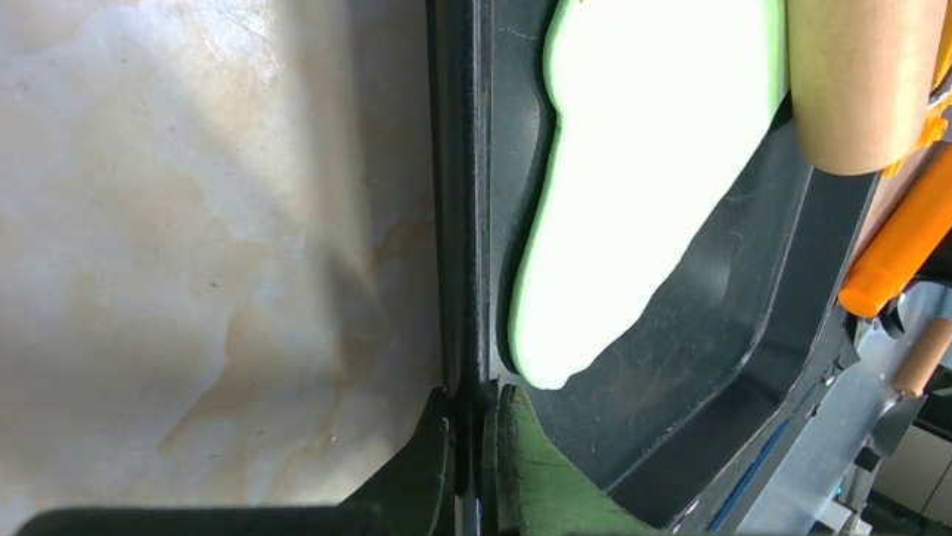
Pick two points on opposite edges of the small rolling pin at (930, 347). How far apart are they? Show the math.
True size ~ 10.7 cm
Edge pixels: (902, 395), (948, 318)
Size in the image = sqrt((948 - 902)**2 + (395 - 318)**2) = 90 px
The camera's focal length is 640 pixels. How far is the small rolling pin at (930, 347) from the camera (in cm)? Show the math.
Distance = focal length * true size / size in the image = 640 * 10.7 / 90 = 76.1 cm
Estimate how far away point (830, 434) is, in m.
0.609
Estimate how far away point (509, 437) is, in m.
0.113
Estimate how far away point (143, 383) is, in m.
0.102
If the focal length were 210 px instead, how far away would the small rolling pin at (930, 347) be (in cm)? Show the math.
Distance = focal length * true size / size in the image = 210 * 10.7 / 90 = 25.0 cm
